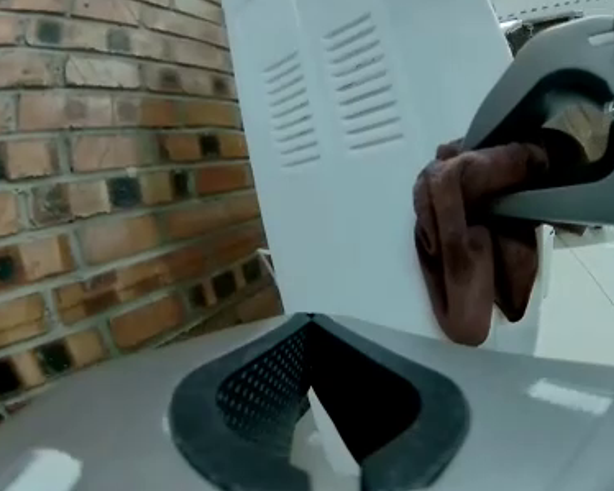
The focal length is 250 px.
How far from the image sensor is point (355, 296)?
262 mm

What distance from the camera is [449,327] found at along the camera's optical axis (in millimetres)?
153

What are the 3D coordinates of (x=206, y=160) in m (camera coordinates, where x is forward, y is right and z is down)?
(0.395, -0.176, -0.143)

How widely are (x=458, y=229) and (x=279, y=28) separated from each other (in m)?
0.259

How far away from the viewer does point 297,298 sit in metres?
0.310

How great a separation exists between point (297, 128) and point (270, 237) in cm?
13.4

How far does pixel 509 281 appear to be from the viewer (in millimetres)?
140

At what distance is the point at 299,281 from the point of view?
299 millimetres

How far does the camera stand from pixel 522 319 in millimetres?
172

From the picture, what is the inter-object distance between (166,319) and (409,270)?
33.8 centimetres

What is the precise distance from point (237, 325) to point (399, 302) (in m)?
0.316

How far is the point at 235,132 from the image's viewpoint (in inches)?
17.35

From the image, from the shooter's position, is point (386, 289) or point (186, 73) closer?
point (386, 289)

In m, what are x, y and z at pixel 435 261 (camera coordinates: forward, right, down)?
(0.147, 0.079, 0.012)

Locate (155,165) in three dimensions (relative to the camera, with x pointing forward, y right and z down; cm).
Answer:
(32.5, -22.9, -11.2)

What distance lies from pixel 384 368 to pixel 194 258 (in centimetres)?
37.6

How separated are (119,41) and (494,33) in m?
0.474

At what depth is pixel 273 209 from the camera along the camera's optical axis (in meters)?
0.286

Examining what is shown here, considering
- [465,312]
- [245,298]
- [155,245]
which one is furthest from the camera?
[245,298]

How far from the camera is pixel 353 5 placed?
0.155 m

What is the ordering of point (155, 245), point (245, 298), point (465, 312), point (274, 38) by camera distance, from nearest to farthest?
point (465, 312) < point (274, 38) < point (155, 245) < point (245, 298)

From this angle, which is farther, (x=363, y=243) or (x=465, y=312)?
(x=363, y=243)

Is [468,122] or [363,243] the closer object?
[468,122]
